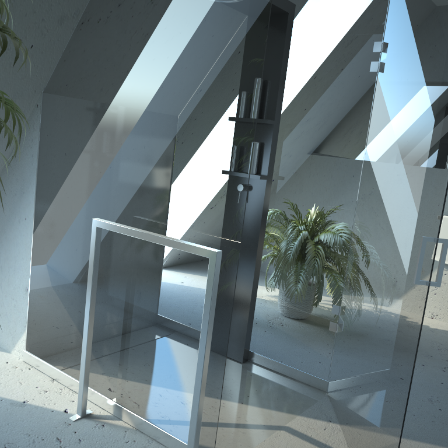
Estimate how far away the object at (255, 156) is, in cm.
280.7
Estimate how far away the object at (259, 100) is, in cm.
277.2
